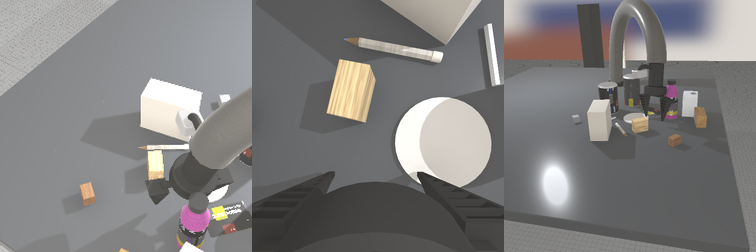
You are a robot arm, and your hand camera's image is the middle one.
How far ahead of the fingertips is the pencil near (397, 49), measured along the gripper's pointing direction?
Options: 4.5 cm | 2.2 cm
2.2 cm
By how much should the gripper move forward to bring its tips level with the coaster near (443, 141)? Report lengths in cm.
0.5 cm
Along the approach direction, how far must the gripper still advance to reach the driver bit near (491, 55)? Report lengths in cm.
1.2 cm
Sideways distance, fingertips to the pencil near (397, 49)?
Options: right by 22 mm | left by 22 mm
right by 22 mm
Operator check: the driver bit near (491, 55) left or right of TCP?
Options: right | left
right
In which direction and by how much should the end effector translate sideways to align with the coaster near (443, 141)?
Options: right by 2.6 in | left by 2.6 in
right by 2.6 in
